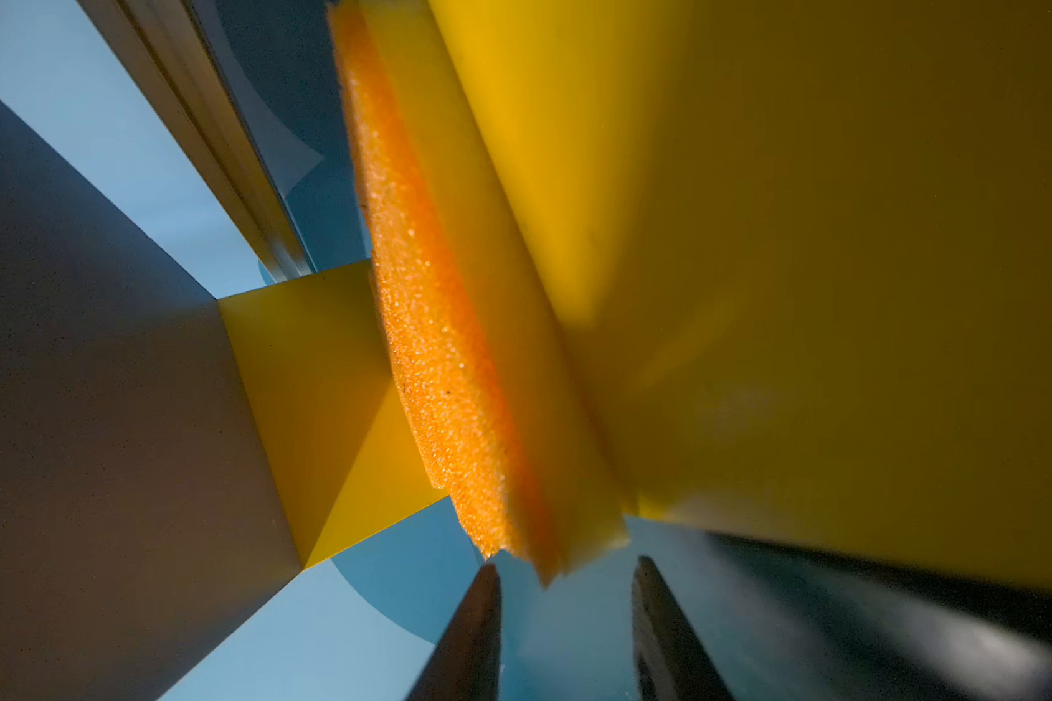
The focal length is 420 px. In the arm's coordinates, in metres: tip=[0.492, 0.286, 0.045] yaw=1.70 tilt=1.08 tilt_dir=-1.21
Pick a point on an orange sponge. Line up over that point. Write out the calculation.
Orange sponge: pixel (506, 437)
Going straight down, the gripper lands at: (643, 527)
Error right in the picture ≈ -0.011 m
Error up in the picture ≈ 0.037 m
Picture right, in the arm's axes = (cos(yaw), sin(yaw)) = (cos(1.70), sin(1.70)) = (-0.129, 0.992)
Picture up, in the arm's axes = (-sin(yaw), cos(yaw)) = (-0.992, -0.129)
Move = error right × picture right + error up × picture up = -0.011 × (-0.129, 0.992) + 0.037 × (-0.992, -0.129) = (-0.035, -0.016) m
Goal = tip + move = (0.492, 0.286) + (-0.035, -0.016) = (0.457, 0.270) m
Length of the move = √((-0.035)² + (-0.016)²) = 0.038 m
Already lined up (within 0.02 m)? 0.038 ≥ 0.02, so no
